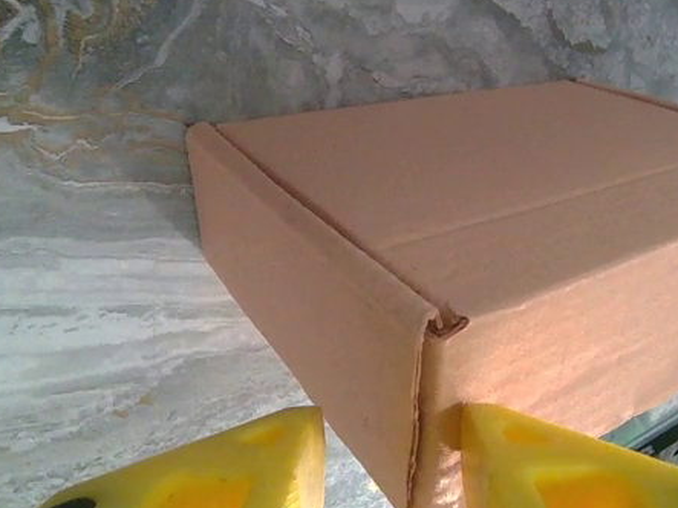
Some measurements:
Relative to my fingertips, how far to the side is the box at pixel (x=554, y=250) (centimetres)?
Right 2.8 centimetres

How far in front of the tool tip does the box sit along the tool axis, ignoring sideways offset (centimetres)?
2.1 centimetres

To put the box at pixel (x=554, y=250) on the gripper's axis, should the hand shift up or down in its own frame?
Up

